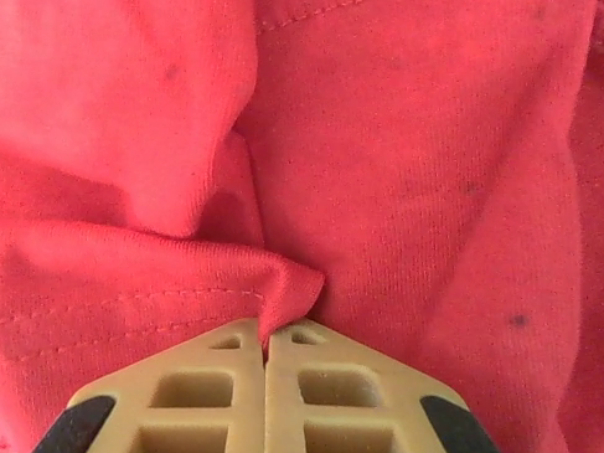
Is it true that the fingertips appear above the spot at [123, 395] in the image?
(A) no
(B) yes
B
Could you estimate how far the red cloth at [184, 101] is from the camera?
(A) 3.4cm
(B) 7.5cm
B
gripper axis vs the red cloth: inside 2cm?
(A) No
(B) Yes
A
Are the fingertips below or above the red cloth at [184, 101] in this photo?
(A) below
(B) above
A
